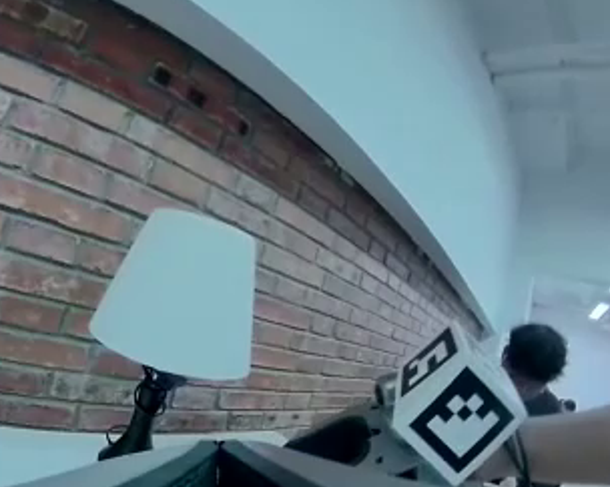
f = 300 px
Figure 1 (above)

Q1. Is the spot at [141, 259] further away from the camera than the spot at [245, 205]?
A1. No.

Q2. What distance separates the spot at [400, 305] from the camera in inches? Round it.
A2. ~49 in.

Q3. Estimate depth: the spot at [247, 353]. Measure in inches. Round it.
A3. ~14 in.

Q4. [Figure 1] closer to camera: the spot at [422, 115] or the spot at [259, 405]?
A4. The spot at [259, 405].

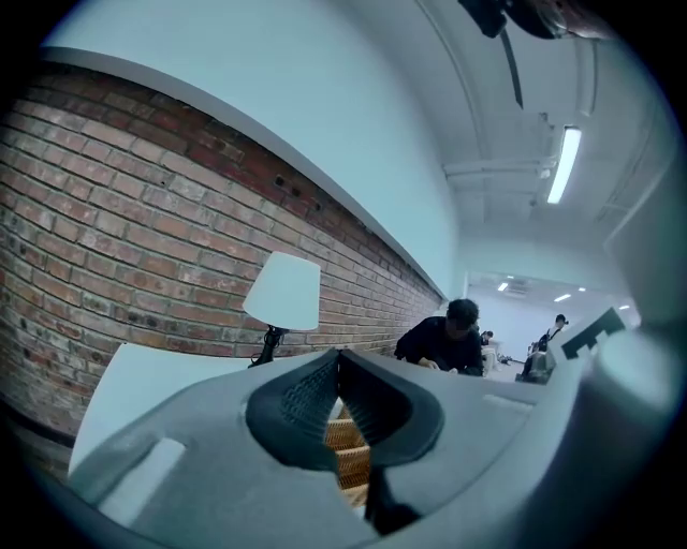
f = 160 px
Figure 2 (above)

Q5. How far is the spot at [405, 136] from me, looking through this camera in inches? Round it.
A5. ~35 in.

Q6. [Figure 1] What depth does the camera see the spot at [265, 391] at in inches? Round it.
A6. ~28 in.

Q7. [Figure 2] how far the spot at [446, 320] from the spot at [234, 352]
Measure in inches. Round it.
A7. ~49 in.

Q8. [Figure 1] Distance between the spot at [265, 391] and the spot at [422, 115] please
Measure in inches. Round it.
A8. ~37 in.

